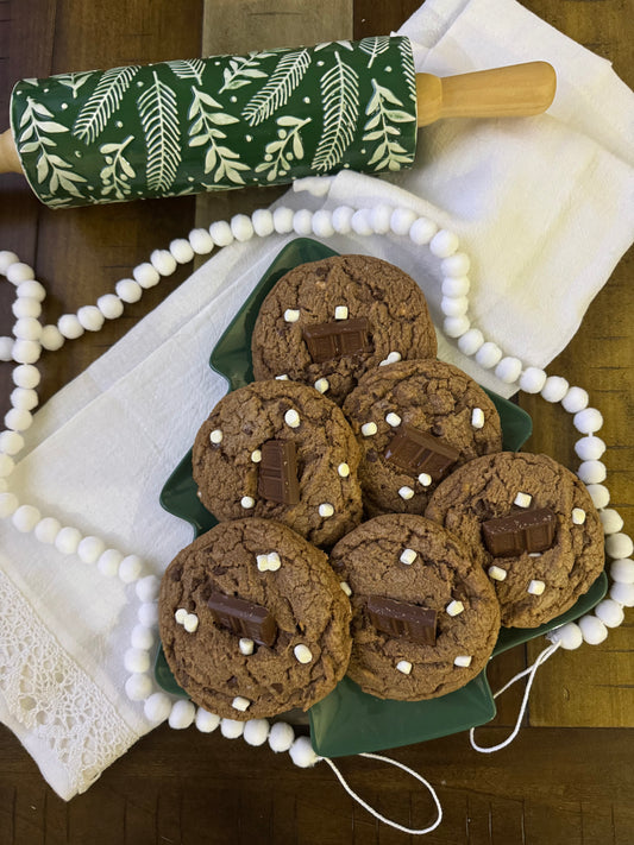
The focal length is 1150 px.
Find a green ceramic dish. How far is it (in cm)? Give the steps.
Location: (347, 701)
Edges: (240, 309), (426, 737)
Apparent size = sqrt((426 - 240)^2 + (737 - 309)^2) = 467 px
Actual size: about 21.8 cm
Distance from the camera = focal length * actual size / apparent size = 1150 * 21.8 / 467 = 53.7 cm
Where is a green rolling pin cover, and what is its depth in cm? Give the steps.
Location: (218, 121)
Edges: (18, 146), (414, 100)
Apparent size = sqrt((414 - 18)^2 + (146 - 100)^2) = 399 px
Actual size: about 19.6 cm
Distance from the camera = focal length * actual size / apparent size = 1150 * 19.6 / 399 = 56.5 cm
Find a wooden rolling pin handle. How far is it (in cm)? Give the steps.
Location: (487, 93)
Edges: (418, 101), (556, 84)
Apparent size = sqrt((556 - 418)^2 + (101 - 84)^2) = 139 px
Actual size: about 7.0 cm
Distance from the camera = focal length * actual size / apparent size = 1150 * 7.0 / 139 = 57.9 cm
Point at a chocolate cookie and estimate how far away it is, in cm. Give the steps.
Location: (253, 620)
Edges: (208, 533), (303, 708)
Apparent size = sqrt((303 - 208)^2 + (708 - 533)^2) = 199 px
Actual size: about 9.0 cm
Distance from the camera = focal length * actual size / apparent size = 1150 * 9.0 / 199 = 52.0 cm
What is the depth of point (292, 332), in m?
0.557
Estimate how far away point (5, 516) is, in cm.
57.5
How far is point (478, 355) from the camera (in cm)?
59.3
